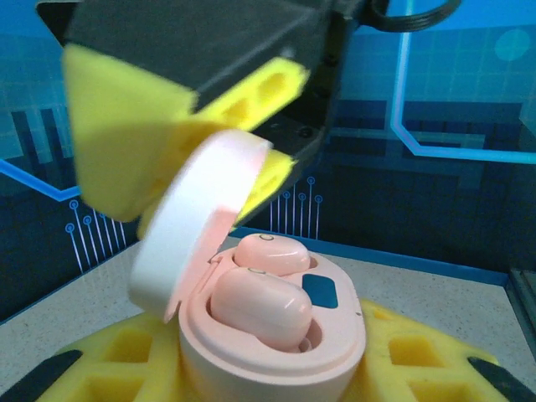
Q1. Taking the top-left corner as the origin, which would have the minimum y pixel coordinate, the lid or the pink earbud at x=252, y=301?
A1. the lid

Q2. Reading the picture as a north-up map, is the lid further north than the pink earbud at x=252, y=301?
A2. yes

